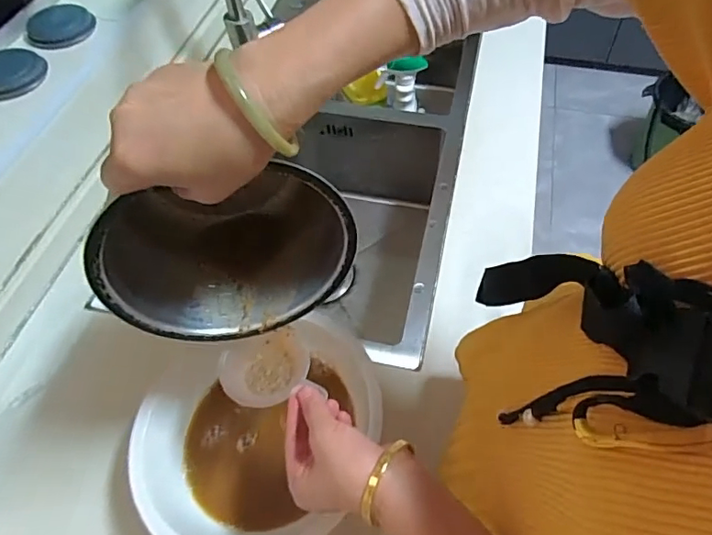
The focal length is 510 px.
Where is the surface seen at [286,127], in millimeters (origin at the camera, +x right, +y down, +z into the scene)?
(-36, -75, 272)

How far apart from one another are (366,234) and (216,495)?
19.38 inches

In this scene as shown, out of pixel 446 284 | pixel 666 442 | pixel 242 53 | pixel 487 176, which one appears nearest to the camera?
pixel 666 442

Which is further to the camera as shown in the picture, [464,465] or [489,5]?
[464,465]

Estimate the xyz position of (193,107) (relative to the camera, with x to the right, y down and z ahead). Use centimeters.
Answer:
(-8.2, -8.3, 26.7)

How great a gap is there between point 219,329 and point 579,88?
68.67 inches

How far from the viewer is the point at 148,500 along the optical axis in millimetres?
476

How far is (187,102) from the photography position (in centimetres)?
26.8

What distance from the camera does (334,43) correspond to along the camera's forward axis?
266mm

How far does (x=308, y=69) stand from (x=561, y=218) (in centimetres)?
146.8

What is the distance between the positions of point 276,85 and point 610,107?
5.981ft

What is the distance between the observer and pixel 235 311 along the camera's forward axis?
44.7 centimetres

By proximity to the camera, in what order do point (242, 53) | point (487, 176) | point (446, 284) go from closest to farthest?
point (242, 53) < point (446, 284) < point (487, 176)

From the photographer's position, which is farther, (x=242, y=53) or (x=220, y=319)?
(x=220, y=319)

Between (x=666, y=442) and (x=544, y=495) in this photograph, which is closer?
(x=666, y=442)

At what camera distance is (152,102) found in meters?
0.274

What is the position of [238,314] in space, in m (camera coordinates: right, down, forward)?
(-0.095, 0.036, 0.445)

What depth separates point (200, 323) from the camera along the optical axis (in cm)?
43.1

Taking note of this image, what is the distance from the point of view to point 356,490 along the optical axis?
0.356 meters

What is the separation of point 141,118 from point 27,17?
2.038ft

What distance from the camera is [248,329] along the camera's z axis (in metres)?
0.439

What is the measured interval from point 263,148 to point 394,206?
2.239ft

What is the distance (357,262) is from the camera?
0.877m
